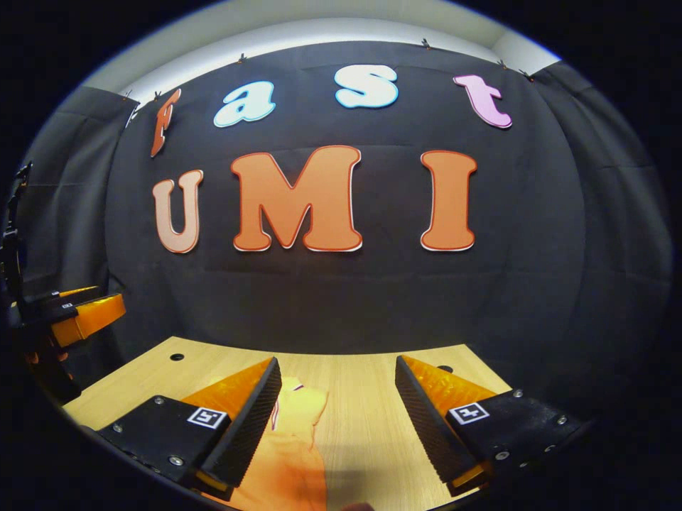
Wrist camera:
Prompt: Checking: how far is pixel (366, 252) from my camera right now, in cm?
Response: 58.1 cm

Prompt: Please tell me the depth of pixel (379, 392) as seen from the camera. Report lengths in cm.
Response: 43.2 cm

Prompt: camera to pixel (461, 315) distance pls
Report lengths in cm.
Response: 61.3 cm

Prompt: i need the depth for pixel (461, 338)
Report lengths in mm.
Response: 630 mm

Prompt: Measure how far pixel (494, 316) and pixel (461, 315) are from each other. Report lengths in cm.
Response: 13.9 cm

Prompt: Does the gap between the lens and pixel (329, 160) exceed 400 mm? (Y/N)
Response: Y

